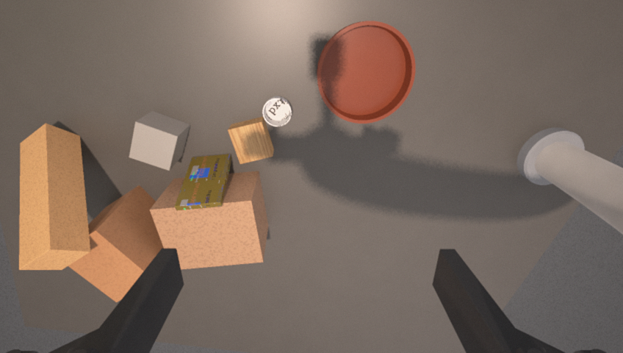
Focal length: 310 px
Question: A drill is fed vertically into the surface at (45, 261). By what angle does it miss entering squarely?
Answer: 41 degrees

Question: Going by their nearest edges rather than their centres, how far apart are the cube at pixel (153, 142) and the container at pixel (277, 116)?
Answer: 11.0 centimetres

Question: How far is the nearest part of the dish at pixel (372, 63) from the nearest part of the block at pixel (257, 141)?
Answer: 8.7 centimetres

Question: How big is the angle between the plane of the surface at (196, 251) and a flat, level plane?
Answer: 0 degrees

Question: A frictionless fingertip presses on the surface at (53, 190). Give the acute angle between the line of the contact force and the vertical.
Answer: 90 degrees

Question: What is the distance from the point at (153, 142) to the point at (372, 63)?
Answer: 30.7 centimetres

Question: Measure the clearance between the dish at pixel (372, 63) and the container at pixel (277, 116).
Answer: 4.4 centimetres

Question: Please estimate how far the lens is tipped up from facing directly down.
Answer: 27 degrees

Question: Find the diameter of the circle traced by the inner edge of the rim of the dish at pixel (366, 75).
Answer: 11.8 centimetres

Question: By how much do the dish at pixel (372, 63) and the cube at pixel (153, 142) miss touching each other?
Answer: 19.1 centimetres

